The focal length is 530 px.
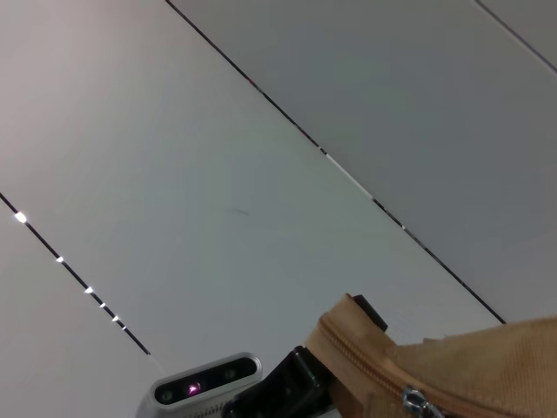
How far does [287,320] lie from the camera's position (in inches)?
30.11

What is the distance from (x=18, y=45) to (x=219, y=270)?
18.55 inches

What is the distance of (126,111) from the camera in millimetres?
819

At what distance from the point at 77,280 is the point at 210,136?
0.288m

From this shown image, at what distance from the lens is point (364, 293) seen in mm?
787

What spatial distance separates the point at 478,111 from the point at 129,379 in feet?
1.823

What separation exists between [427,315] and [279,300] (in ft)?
0.729

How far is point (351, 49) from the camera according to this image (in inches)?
24.37

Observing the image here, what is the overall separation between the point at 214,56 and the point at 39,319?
47.5 centimetres

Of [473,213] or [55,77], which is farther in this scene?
[55,77]

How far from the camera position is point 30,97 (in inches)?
31.79

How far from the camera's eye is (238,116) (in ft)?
2.745

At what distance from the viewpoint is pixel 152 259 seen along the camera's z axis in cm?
76.6

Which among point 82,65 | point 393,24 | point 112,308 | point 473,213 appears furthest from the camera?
point 82,65

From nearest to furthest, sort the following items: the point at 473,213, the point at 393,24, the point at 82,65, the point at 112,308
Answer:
the point at 393,24 < the point at 473,213 < the point at 112,308 < the point at 82,65

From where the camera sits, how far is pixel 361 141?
2.418 feet

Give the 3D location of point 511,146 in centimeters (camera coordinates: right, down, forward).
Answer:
(23.2, -6.5, 54.4)

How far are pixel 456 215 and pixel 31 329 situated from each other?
592mm

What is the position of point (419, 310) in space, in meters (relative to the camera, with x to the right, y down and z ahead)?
(0.201, 0.150, 0.789)

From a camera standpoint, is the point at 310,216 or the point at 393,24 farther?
the point at 310,216

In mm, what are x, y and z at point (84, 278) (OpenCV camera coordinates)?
(-282, 96, 750)

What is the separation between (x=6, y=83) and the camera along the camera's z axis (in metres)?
0.809

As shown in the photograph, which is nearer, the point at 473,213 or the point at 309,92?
the point at 473,213
